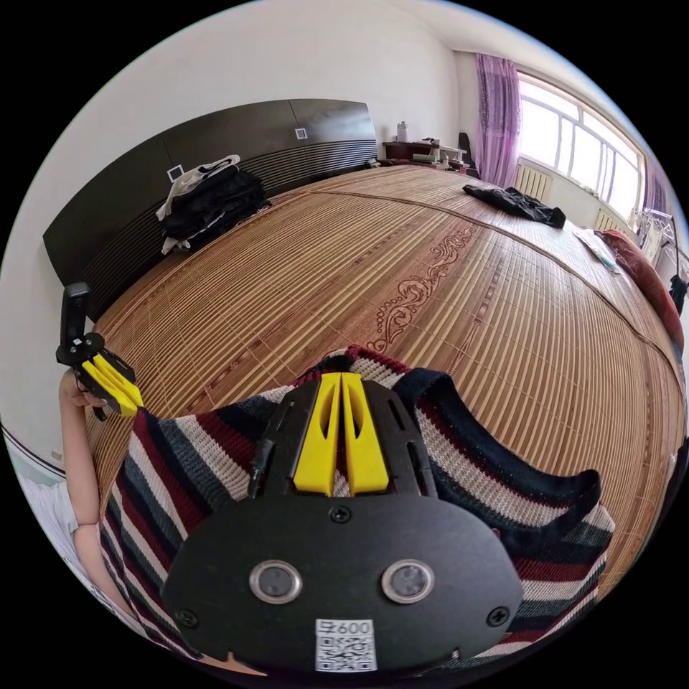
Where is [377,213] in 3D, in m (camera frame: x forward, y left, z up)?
(0.389, -0.075, 0.314)

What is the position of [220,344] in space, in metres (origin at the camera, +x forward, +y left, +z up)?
(0.226, 0.155, 0.012)

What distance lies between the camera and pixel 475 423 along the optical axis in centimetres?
14.1

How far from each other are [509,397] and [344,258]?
284 mm

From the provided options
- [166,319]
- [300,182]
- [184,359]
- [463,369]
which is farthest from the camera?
[300,182]

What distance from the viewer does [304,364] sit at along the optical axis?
198 millimetres

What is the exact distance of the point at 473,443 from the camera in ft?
0.441

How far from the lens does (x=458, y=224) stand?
1.111ft

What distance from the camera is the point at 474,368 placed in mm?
174

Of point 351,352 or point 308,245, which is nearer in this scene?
point 351,352

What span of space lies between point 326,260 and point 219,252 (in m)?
0.309

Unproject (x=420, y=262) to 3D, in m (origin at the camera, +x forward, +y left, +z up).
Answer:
(0.270, -0.112, 0.135)

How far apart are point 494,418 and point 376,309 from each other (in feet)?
0.547

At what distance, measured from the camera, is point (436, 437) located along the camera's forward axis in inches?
5.66

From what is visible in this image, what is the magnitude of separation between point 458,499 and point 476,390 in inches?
3.78

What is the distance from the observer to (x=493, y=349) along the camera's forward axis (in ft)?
0.592

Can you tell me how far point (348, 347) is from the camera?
198 mm

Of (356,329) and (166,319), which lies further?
(166,319)

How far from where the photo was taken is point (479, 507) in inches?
4.19

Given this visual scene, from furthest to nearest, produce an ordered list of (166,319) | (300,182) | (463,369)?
(300,182) > (166,319) > (463,369)

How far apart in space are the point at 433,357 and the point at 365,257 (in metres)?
0.191

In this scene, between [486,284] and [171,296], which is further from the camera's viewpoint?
[171,296]

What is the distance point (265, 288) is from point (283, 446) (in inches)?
10.33
